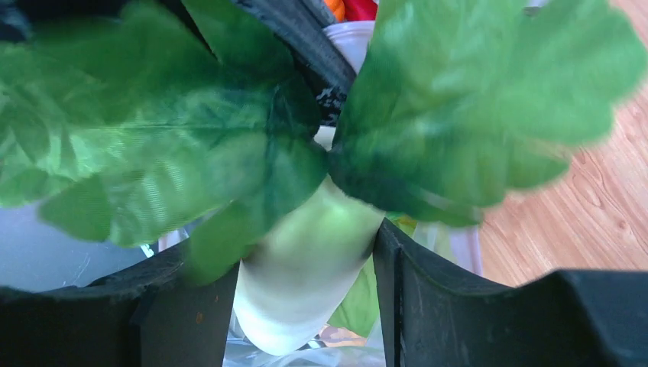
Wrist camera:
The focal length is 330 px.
Between the long white plastic radish at 306,284 and pixel 395,126, the one that lies farther from the camera is the long white plastic radish at 306,284.
In camera coordinates, pixel 624,132 has a depth of 368 mm.
Relative to the camera, pixel 112,255 sits at a depth of 446 mm.
The depth of pixel 262,69 is 80 mm.
The camera is separated from pixel 299,72 by 83 mm.
Along the camera's viewing axis, pixel 268,68 is 80 mm out.
